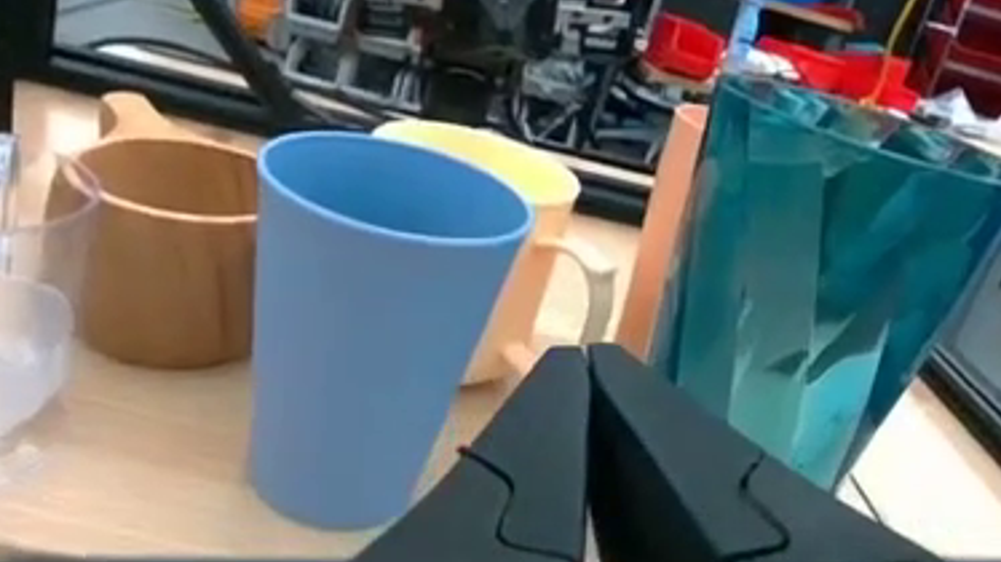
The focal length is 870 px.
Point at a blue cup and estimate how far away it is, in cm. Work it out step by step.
Pixel: (359, 362)
Edge pixels: (256, 328), (480, 334)
Apparent size = sqrt((480 - 256)^2 + (334 - 328)^2) = 224 px
True size ≈ 6.4 cm
Depth = focal length * true size / apparent size = 870 * 6.4 / 224 = 24.9 cm
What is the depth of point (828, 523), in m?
0.062
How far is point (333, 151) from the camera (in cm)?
28.1
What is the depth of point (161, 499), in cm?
26.0
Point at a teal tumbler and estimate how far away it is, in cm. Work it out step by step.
Pixel: (852, 212)
Edge pixels: (693, 181), (933, 337)
Apparent size = sqrt((933 - 693)^2 + (337 - 181)^2) = 286 px
True size ≈ 7.6 cm
Depth = focal length * true size / apparent size = 870 * 7.6 / 286 = 23.1 cm
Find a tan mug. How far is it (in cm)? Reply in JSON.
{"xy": [167, 285], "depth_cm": 30.2}
